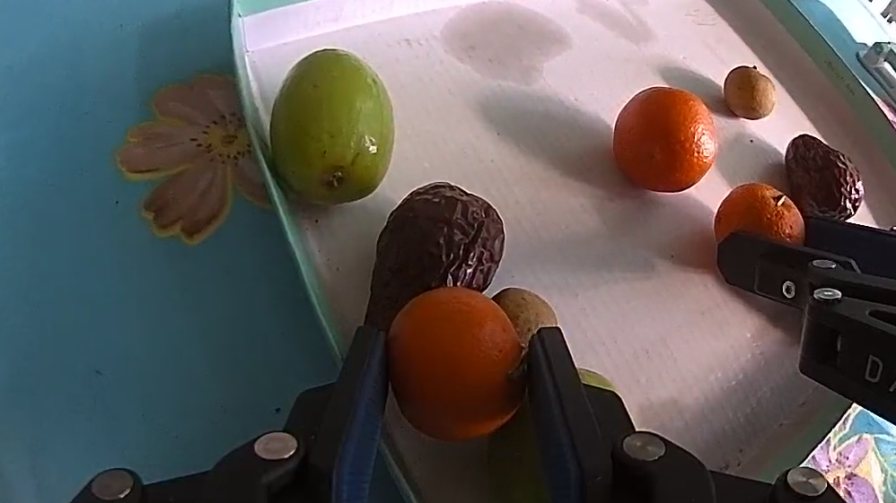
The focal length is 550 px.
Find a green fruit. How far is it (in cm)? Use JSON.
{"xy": [329, 134], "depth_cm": 15.0}
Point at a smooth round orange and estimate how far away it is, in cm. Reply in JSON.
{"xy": [663, 134], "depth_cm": 17.9}
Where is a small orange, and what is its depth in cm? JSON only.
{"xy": [753, 207], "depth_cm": 17.2}
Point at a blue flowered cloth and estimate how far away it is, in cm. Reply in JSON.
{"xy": [10, 268], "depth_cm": 14.1}
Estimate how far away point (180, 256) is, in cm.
15.8
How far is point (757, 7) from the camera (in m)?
0.286
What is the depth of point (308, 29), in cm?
21.0
